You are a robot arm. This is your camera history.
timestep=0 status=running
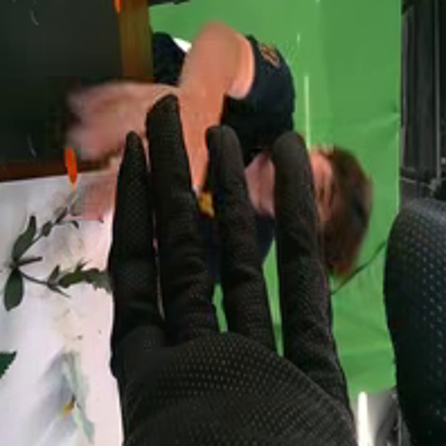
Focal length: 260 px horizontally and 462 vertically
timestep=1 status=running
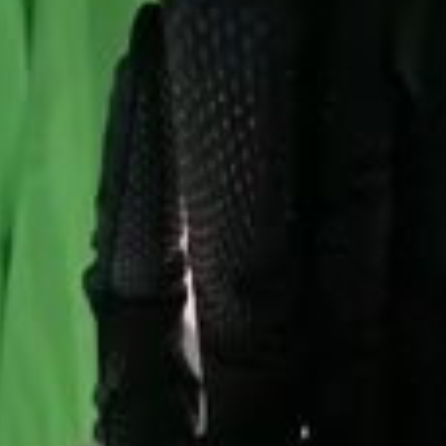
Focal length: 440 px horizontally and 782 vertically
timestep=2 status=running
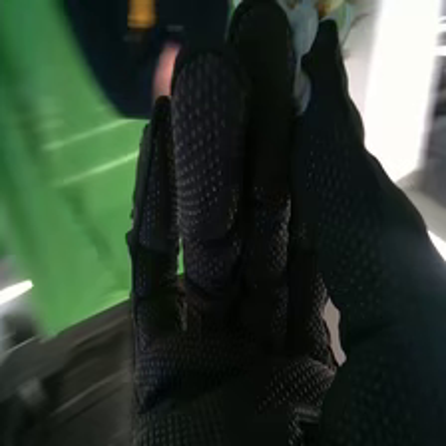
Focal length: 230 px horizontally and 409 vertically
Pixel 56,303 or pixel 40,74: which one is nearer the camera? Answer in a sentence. In this photo, of pixel 56,303 and pixel 40,74, the one closer to the camera is pixel 40,74.
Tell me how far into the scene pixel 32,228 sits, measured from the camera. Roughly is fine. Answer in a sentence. The estimated depth of pixel 32,228 from the camera is 109 cm.
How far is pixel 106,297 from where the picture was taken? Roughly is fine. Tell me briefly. The z-distance from the camera to pixel 106,297 is 133 cm.
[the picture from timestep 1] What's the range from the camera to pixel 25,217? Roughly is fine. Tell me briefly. The camera sees pixel 25,217 at a depth of 136 cm.
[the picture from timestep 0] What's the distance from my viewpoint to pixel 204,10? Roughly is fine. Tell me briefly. The z-distance from the camera to pixel 204,10 is 130 cm.
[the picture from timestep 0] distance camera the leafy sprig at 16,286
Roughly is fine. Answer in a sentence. Looking through the camera, the leafy sprig at 16,286 is about 17 cm away.
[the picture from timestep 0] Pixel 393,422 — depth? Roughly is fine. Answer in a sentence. By my estimate, pixel 393,422 is 230 cm from the camera.
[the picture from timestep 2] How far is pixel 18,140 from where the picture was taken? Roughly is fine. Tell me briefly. Pixel 18,140 lies at roughly 99 cm from the camera.
